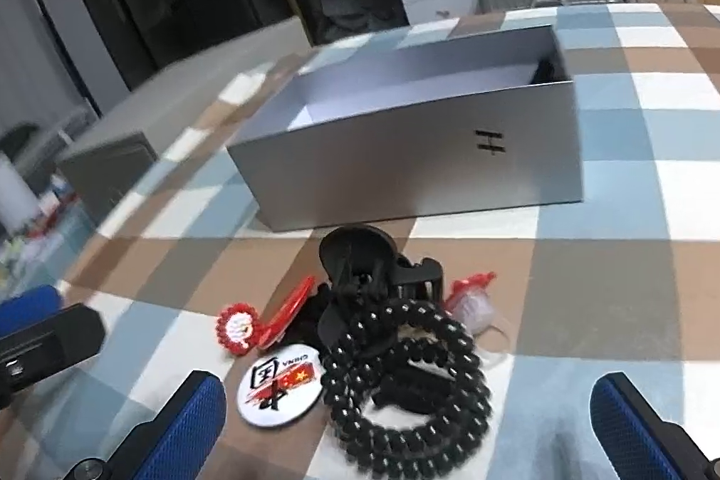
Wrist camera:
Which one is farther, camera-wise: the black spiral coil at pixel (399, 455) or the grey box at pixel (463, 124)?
The grey box
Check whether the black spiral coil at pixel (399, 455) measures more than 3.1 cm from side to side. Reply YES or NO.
YES
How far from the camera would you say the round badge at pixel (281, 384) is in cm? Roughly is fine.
17 cm
